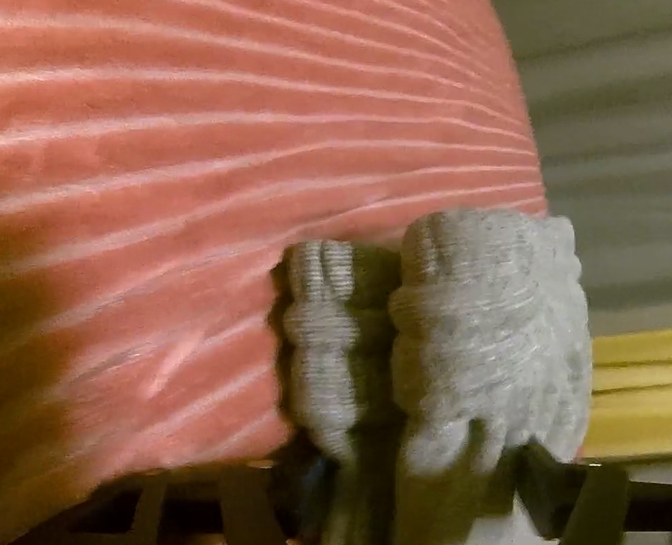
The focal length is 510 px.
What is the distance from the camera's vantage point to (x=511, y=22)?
1025mm

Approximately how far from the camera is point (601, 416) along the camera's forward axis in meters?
1.073

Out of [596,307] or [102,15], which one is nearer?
[102,15]

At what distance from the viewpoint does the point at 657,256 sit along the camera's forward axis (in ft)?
3.057

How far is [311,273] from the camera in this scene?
137 millimetres

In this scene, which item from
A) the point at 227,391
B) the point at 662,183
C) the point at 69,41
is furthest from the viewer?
the point at 662,183

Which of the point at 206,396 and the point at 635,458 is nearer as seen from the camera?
the point at 206,396

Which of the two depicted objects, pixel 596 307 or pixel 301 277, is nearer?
pixel 301 277

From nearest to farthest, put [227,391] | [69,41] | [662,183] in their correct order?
[69,41] → [227,391] → [662,183]

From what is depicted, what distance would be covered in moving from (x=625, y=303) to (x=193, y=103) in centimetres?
109.4

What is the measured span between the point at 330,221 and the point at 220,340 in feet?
0.202

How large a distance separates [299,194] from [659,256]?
1.035 m

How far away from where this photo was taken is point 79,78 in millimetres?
97

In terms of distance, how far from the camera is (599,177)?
3.203ft

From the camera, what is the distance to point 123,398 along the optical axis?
9.8 cm

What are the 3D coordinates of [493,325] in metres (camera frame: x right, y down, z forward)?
(0.037, 0.013, 0.118)

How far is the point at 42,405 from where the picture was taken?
8.3 centimetres

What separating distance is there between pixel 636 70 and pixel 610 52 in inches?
2.71

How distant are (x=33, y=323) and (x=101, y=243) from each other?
0.89 inches

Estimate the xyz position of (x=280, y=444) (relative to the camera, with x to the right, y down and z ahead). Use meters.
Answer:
(-0.015, 0.045, 0.129)

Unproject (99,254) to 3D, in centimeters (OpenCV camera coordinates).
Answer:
(-4.9, -0.5, 9.9)

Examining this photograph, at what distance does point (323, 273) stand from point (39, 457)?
0.084m

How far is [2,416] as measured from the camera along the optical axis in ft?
0.249
